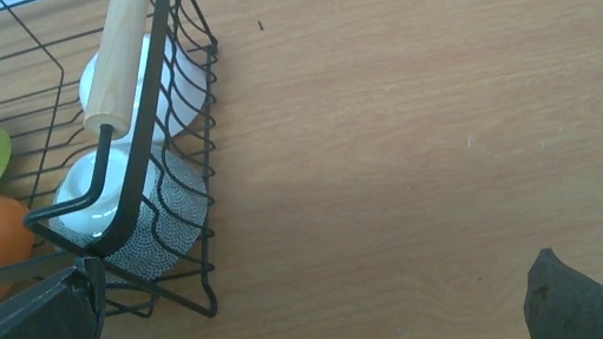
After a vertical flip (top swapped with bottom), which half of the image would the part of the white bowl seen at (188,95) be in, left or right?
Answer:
Left
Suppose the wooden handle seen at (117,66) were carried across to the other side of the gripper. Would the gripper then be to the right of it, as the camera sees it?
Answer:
No
